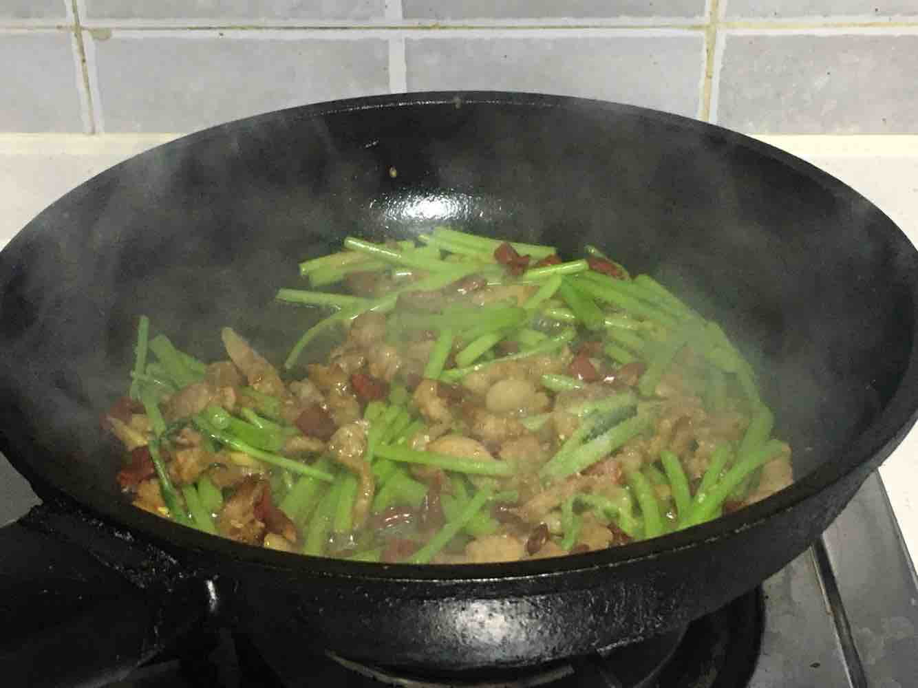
<question>the depth at the food in wok? Use a full sentence.</question>
<answer>The food in wok appears at a camera distance of 517 mm.</answer>
<question>How wide does the chopped green stem at column 445, row 461 measure? Use a full sentence.</question>
<answer>Side to side, the width of the chopped green stem at column 445, row 461 is about 5 mm.</answer>
<question>Please, the length of the chopped green stem at column 445, row 461? Use a full sentence.</question>
<answer>The longest measurement of the chopped green stem at column 445, row 461 is around 44 mm.</answer>
<question>Camera distance of the chopped green stem at column 445, row 461? Use a full sentence.</question>
<answer>The chopped green stem at column 445, row 461 appears at a camera distance of 484 mm.</answer>
<question>Report the longest visible dimension of the food in wok. Use a full sentence.</question>
<answer>In real life, the food in wok is about 220 mm long.</answer>
